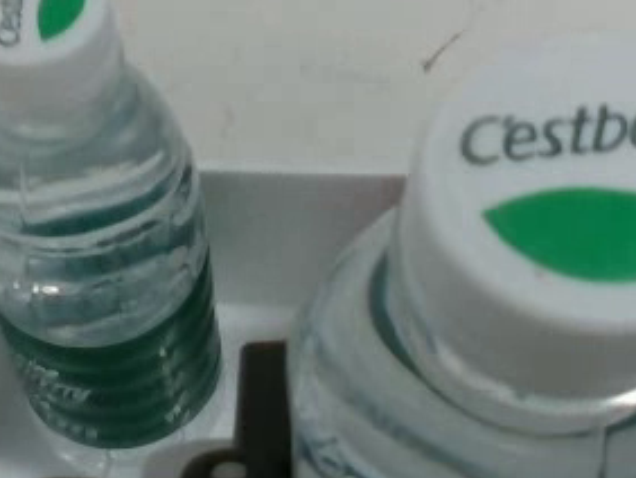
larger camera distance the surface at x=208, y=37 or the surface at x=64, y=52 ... the surface at x=208, y=37
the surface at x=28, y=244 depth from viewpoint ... 31.1 centimeters
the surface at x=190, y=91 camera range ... 51.2 centimeters
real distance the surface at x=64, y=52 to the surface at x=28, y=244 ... 5.7 centimeters
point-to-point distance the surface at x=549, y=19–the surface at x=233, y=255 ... 17.8 centimeters
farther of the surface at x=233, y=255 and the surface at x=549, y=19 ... the surface at x=549, y=19
